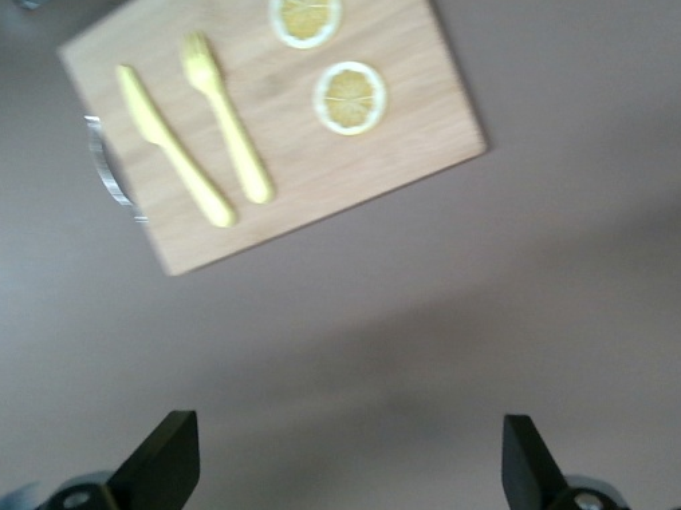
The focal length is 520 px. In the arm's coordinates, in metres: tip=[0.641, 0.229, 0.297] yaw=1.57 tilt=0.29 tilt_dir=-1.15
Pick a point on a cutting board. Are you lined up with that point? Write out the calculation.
Cutting board: pixel (325, 173)
Where the gripper would land: (465, 226)
Error right in the image: about -0.120 m
Error up in the image: about 0.046 m
Image right, in the arm's axes = (cos(yaw), sin(yaw)) = (cos(1.57), sin(1.57)) = (0.001, 1.000)
Image up, in the arm's axes = (-sin(yaw), cos(yaw)) = (-1.000, 0.001)
Move = error right * image right + error up * image up = -0.120 * (0.001, 1.000) + 0.046 * (-1.000, 0.001) = (-0.046, -0.120) m
New position = tip + move = (0.641, 0.229) + (-0.046, -0.120) = (0.595, 0.109) m
Length of the move = sqrt((-0.046)^2 + (-0.120)^2) = 0.129 m
Lined up (within 0.02 m)? 0.129 >= 0.02, so no
